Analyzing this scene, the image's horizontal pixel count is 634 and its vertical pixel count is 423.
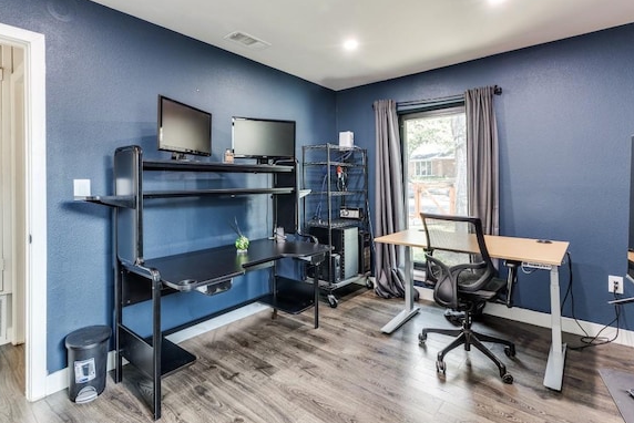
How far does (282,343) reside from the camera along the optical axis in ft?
8.80

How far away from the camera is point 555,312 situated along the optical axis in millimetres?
2303

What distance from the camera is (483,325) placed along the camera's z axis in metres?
3.08

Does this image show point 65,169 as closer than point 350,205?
Yes

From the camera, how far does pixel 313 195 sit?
4018 millimetres

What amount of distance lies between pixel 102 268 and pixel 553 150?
3.67 meters

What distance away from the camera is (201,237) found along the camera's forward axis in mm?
2808

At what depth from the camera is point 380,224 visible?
3911mm

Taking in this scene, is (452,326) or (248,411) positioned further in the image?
(452,326)

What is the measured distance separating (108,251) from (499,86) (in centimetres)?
355

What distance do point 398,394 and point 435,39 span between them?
8.87ft

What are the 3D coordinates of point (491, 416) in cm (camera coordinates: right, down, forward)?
(94, 111, 185)

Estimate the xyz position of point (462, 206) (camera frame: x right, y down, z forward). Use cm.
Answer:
(152, -5, 363)

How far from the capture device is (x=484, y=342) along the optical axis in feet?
8.92

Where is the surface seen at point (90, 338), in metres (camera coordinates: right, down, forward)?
(-1.36, 0.76, 2.00)

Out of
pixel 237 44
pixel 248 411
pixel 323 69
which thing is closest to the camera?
pixel 248 411

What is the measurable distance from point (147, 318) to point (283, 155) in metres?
1.68

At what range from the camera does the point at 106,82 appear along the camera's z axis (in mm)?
2254

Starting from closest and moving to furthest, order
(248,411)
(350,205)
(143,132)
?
1. (248,411)
2. (143,132)
3. (350,205)

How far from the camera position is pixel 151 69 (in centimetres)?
249

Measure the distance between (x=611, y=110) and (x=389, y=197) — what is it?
6.39 feet

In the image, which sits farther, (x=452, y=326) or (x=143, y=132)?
(x=452, y=326)

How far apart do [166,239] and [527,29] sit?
10.6 ft
